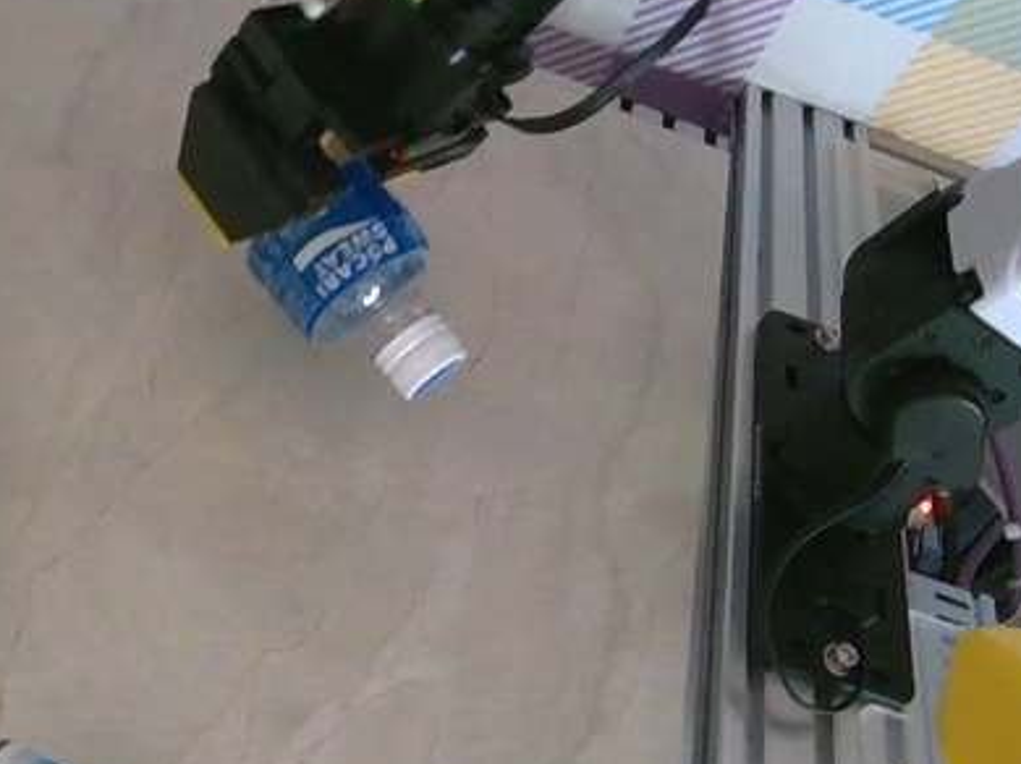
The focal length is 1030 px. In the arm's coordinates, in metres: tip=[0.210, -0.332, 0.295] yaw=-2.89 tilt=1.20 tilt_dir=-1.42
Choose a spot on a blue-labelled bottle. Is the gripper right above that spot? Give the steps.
Blue-labelled bottle: pixel (344, 268)
Going straight down, the gripper lands: below the image
Offset right in the image ≈ 0.019 m
Offset up in the image ≈ 0.230 m
Image right, in the arm's axes = (cos(yaw), sin(yaw)) = (cos(-2.89), sin(-2.89)) = (-0.969, -0.249)
Image up, in the arm's axes = (-sin(yaw), cos(yaw)) = (0.249, -0.969)
Move = offset right · image right + offset up · image up = 0.019 · (-0.969, -0.249) + 0.230 · (0.249, -0.969) = (0.039, -0.228) m
New position = tip + move = (0.210, -0.332) + (0.039, -0.228) = (0.249, -0.560) m
Distance to move = √(0.039² + (-0.228)²) = 0.231 m
Lined up (within 0.02 m)? 0.231 ≥ 0.02, so no
